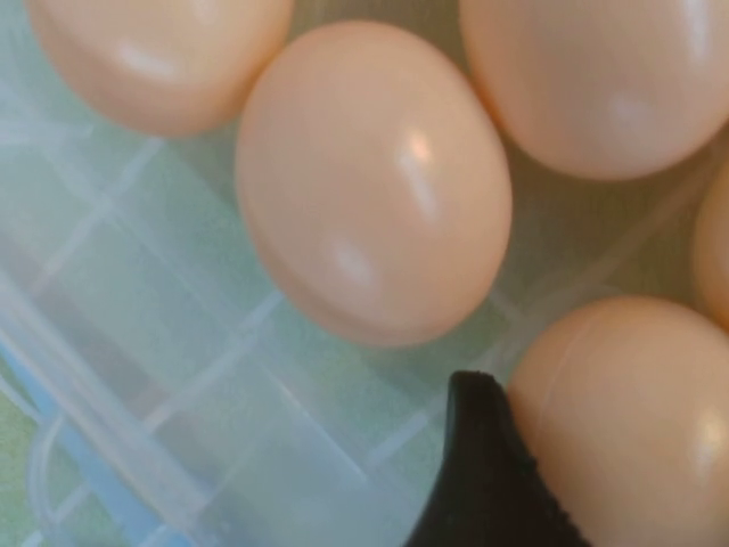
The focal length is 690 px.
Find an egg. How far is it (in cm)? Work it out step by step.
Location: (376, 187)
Edge pixels: (305, 36), (442, 333)
Span in pixels = sqrt((442 - 305)**2 + (333 - 36)**2) = 327 px
Actual span ~ 5.1 cm
Depth = focal length * actual span / span in pixels = 690 * 5.1 / 327 = 10.8 cm
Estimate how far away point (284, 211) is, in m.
0.11
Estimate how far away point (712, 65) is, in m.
0.09
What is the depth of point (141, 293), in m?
0.17
